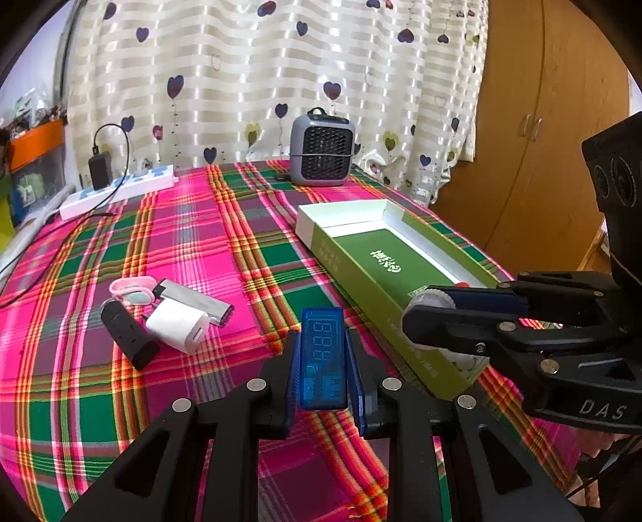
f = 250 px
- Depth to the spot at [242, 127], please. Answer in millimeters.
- 586 mm
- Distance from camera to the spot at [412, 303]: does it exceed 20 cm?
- No
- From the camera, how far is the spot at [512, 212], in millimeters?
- 731 mm
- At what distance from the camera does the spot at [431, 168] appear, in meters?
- 0.88 m
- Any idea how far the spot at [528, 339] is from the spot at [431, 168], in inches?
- 40 in
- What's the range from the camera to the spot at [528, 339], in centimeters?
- 6 cm
